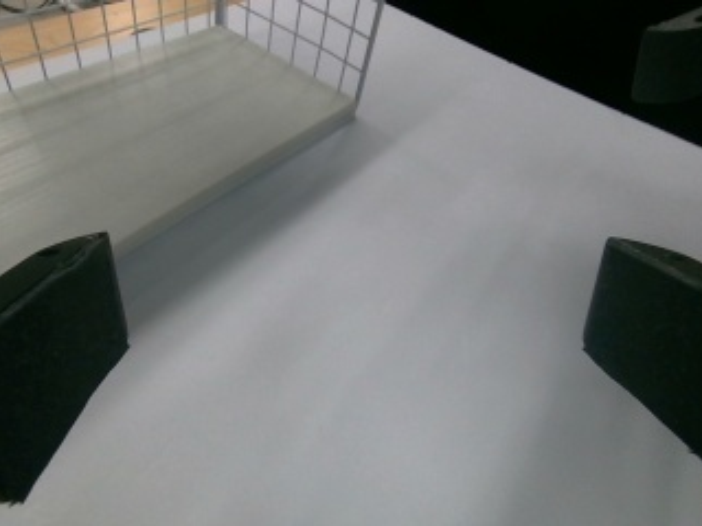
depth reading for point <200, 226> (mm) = 275
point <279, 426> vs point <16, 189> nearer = point <279, 426>
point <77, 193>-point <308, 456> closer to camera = point <308, 456>
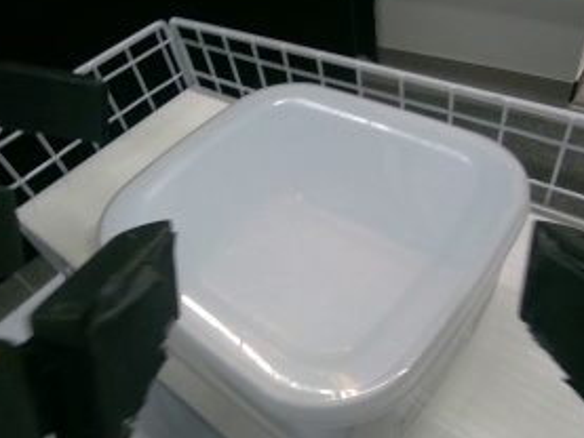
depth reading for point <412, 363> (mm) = 112
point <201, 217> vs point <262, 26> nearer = point <201, 217>
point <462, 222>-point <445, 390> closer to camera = point <462, 222>
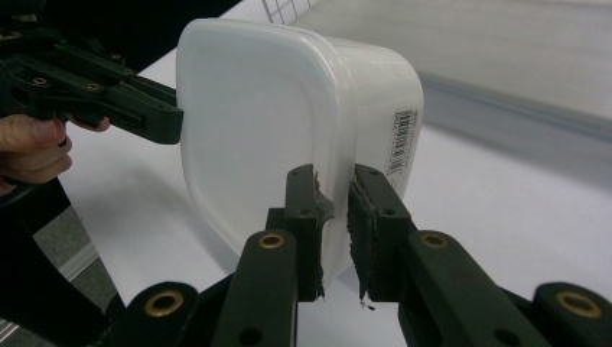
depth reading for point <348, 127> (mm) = 102
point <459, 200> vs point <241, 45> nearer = point <241, 45>
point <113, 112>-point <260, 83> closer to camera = point <260, 83>
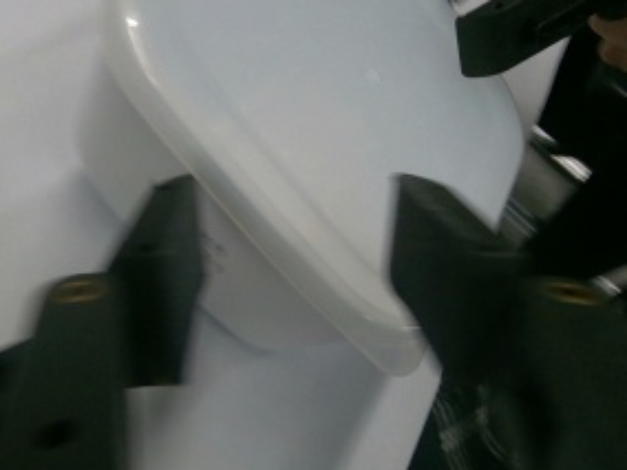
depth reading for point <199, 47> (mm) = 102
